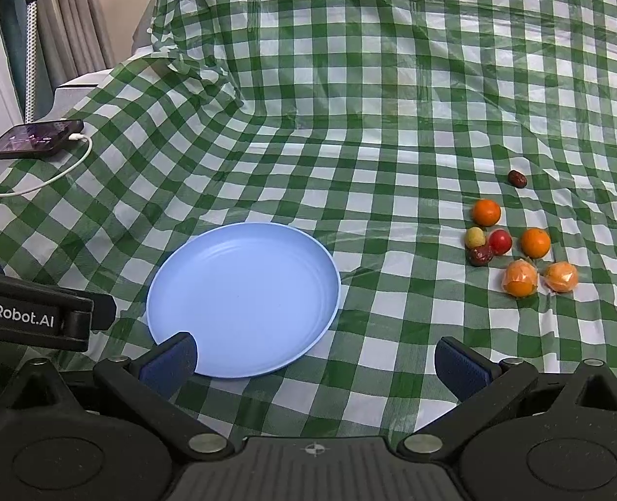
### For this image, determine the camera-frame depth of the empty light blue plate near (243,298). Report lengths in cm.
37.4 cm.

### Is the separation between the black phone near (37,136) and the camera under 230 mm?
No.

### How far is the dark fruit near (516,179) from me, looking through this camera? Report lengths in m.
0.466 m.

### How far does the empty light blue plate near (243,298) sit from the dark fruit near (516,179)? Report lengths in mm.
413 mm.

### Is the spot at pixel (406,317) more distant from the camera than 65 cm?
No.

